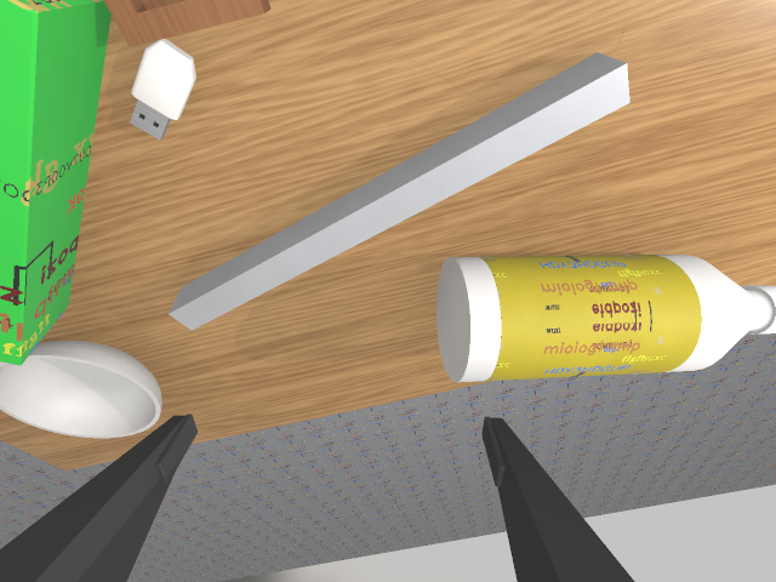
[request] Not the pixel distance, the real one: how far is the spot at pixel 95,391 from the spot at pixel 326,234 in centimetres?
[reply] about 22.8 cm
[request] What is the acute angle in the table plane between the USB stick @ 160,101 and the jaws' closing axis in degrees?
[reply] about 51 degrees
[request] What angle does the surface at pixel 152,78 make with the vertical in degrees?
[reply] about 90 degrees
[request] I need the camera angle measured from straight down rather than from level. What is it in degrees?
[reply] about 42 degrees
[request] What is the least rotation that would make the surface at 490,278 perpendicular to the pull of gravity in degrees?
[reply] about 81 degrees
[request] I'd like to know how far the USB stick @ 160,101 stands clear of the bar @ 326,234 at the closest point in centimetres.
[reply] about 6.5 cm
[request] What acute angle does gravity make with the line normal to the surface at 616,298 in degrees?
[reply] about 59 degrees
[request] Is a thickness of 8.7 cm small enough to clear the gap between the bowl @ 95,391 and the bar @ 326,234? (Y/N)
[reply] N
